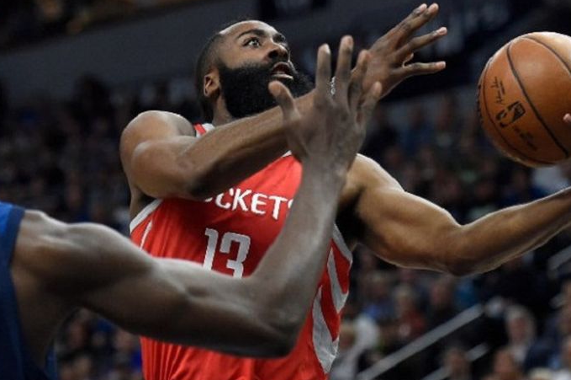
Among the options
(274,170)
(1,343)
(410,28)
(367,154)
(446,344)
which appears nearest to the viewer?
(1,343)

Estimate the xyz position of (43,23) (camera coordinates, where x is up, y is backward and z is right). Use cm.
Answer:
(255, -3383, -371)

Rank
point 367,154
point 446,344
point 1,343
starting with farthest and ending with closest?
point 367,154
point 446,344
point 1,343

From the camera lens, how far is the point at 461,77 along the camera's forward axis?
1001 inches

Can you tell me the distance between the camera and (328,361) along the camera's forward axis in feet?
25.3

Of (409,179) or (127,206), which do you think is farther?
(127,206)

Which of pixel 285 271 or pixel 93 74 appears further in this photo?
pixel 93 74

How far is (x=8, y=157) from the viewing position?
103ft

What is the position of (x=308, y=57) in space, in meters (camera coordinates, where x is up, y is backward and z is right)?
(1.65, -27.56, 0.28)

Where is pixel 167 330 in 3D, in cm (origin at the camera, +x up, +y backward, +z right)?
(-29, -459, -24)

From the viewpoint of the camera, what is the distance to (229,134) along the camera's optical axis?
6.71 m

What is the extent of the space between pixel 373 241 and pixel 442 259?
1.37 feet

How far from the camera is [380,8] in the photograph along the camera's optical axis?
27167 mm

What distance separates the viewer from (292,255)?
4689 mm

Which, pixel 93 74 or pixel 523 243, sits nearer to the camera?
pixel 523 243

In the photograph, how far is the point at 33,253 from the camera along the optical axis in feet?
14.6

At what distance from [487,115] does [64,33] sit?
1021 inches

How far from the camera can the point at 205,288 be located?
4626mm

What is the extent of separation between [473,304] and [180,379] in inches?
453

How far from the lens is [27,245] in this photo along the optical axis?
14.7 ft

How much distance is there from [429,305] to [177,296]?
1471 cm

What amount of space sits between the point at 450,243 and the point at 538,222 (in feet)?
1.26

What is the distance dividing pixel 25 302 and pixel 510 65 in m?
3.46
